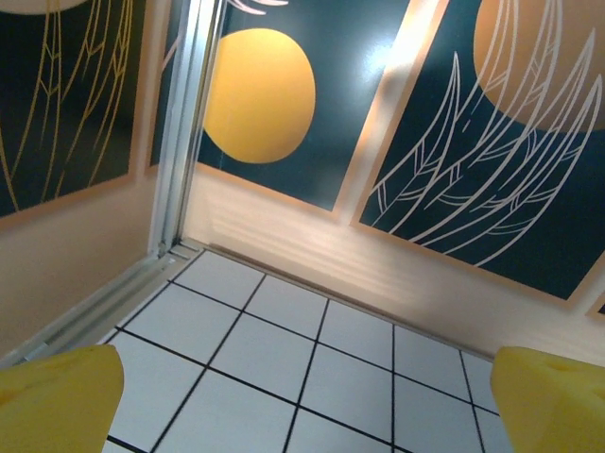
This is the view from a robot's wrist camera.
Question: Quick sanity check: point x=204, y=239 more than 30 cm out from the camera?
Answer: yes

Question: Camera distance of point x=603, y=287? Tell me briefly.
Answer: Somewhere near 49.7 cm.

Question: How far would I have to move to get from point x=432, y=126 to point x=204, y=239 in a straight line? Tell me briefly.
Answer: Roughly 37.7 cm.

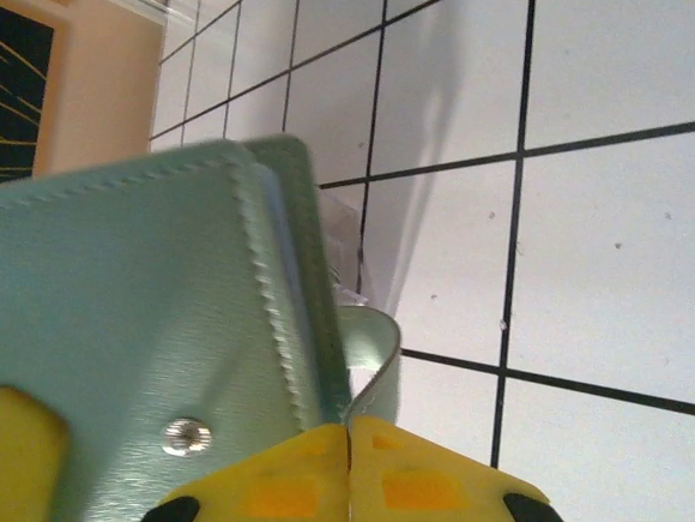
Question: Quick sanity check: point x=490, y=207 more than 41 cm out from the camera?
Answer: no

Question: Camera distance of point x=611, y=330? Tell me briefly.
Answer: Somewhere near 18.4 cm.

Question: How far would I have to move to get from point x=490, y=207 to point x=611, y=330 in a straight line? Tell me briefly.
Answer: Roughly 7.8 cm.

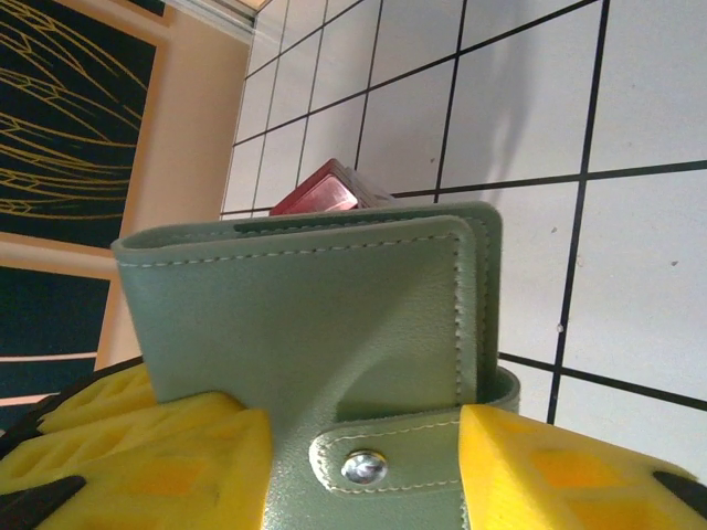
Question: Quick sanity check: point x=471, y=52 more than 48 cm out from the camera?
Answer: no

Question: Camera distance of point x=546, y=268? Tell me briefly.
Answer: Somewhere near 23.3 cm.

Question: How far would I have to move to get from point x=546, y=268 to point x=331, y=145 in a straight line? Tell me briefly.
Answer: Roughly 25.3 cm.

